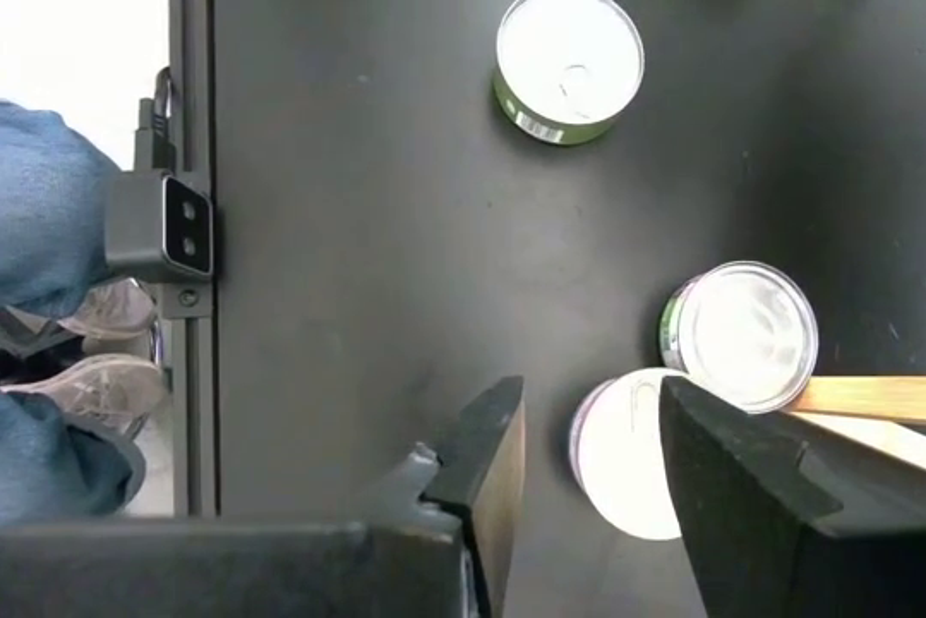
Depth-wise, along the approach, the white-lidded can at (738,320) lies in front of the fingers by 19.3 cm.
Lining up the fingers on the lid at (619,454) means moving them 3.0 cm to the right and 10.9 cm down.
Projected onto the approach axis, the distance from the fingertips to the lid at (619,454) comes to 13.7 cm.
In this image, the white-lidded can at (738,320) sits on the gripper's right.
